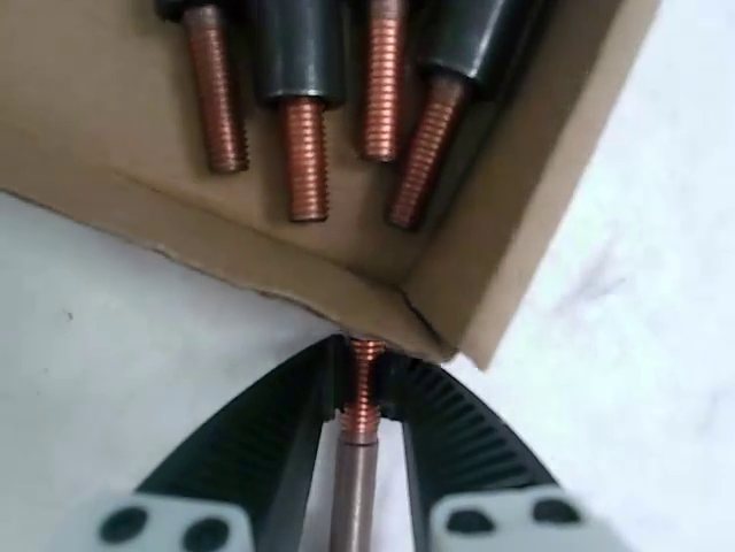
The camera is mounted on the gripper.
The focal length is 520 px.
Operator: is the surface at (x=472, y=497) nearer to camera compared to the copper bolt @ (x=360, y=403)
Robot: Yes
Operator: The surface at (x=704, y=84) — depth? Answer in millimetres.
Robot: 122 millimetres
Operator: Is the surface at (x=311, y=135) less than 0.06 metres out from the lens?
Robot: No
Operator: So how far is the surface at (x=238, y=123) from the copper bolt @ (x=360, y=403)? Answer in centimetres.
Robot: 6.7 centimetres
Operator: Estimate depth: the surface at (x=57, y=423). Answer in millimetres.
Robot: 124 millimetres
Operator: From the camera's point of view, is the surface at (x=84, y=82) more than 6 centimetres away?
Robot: Yes
